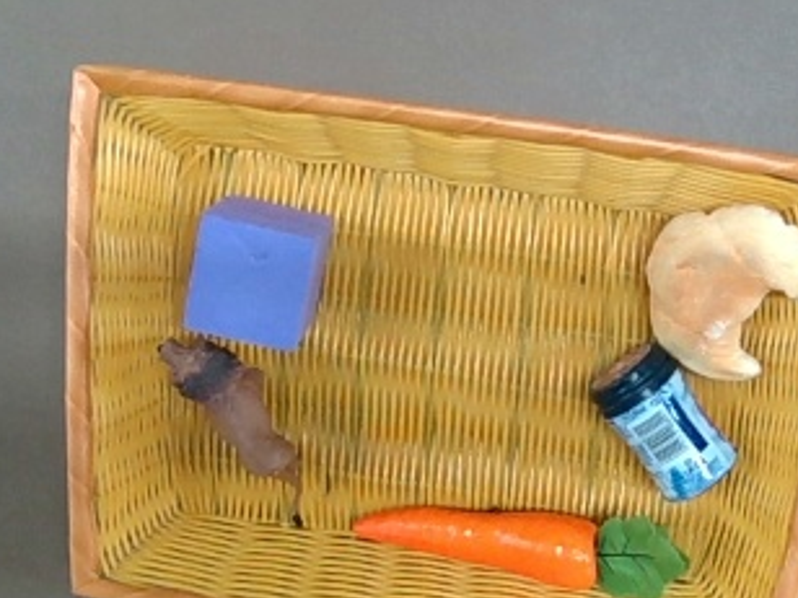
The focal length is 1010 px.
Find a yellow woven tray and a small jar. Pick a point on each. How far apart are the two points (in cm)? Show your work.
Yellow woven tray: at (490, 244), depth ≈ 56.1 cm
Small jar: at (641, 392), depth ≈ 53.8 cm
Gap in the image plane ≈ 11.5 cm
Depth gap = 56.1 - 53.8 = 2.3 cm
Total distance = √(gap in the image plane² + depth gap²) = √(11.5² + 2.3²) = 11.7 cm
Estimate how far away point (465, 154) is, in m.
0.52
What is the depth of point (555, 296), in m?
0.57
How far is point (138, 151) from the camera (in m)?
0.52
